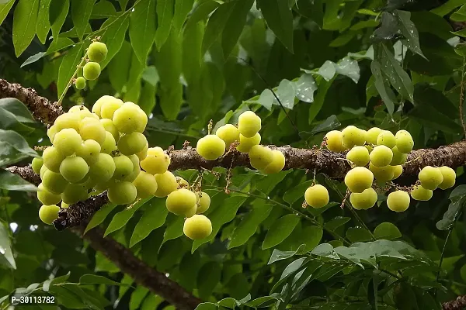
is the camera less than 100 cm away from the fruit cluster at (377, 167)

yep

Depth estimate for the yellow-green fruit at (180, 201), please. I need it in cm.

62.0

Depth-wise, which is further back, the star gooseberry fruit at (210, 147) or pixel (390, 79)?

pixel (390, 79)

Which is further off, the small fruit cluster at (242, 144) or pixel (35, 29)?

pixel (35, 29)

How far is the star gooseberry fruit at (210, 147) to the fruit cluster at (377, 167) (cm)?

14.4

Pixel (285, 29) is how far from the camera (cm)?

81.9

